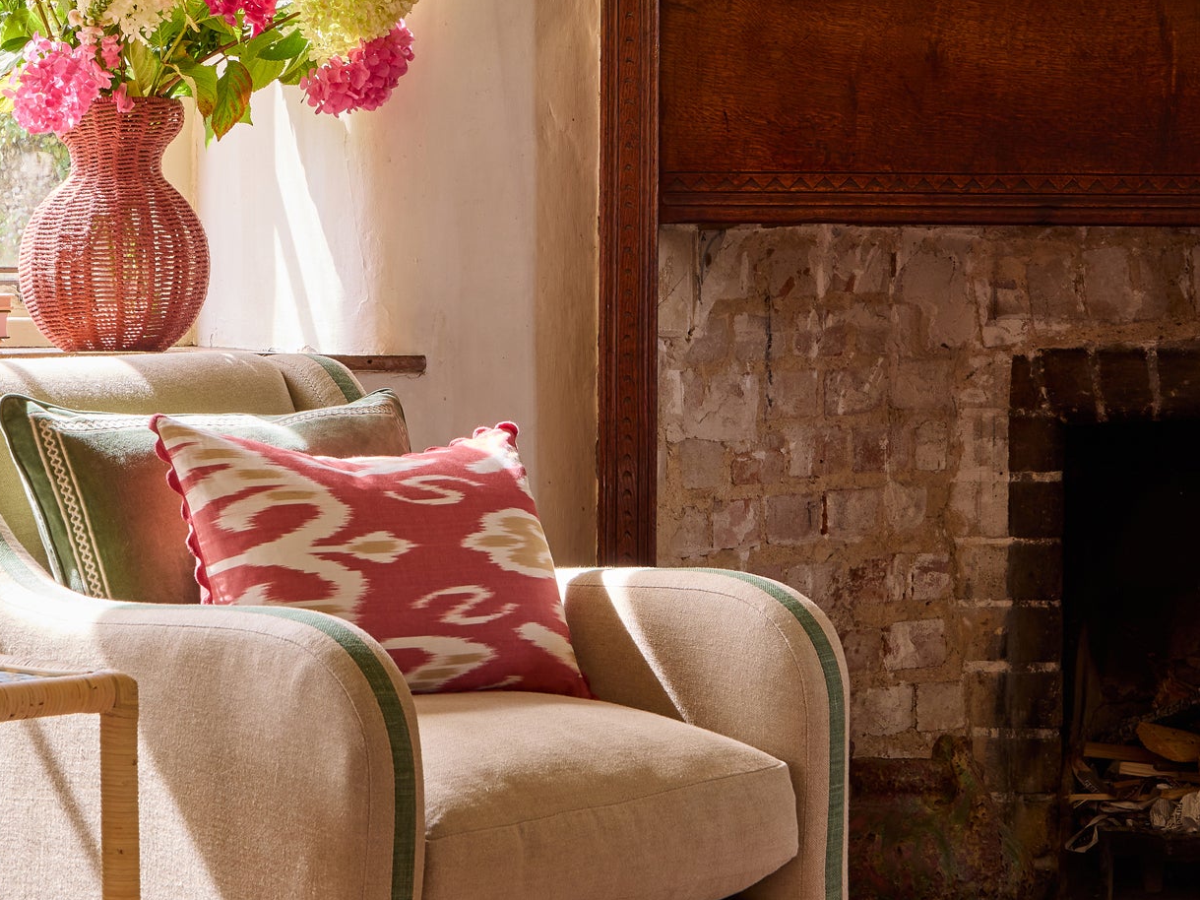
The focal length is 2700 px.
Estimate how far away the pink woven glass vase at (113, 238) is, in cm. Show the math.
Opposite edges: (116, 95), (116, 350)
Real size ≈ 32.3 cm
Size in pixels = 350 − 95 = 255 px
Depth = focal length × real size / size in pixels = 2700 × 32.3 / 255 = 342.0 cm
